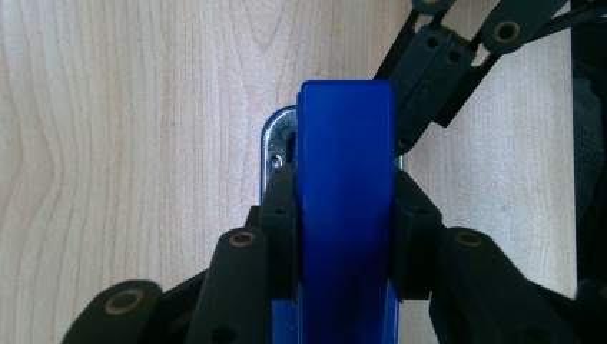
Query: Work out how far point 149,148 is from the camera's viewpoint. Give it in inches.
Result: 5.3 in
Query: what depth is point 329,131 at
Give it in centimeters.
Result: 7.0 cm
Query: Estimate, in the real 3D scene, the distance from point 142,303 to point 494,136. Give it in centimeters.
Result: 14.0 cm
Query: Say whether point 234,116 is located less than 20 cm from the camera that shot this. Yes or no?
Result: yes
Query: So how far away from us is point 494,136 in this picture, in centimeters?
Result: 13.2 cm
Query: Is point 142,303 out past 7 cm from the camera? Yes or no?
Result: no
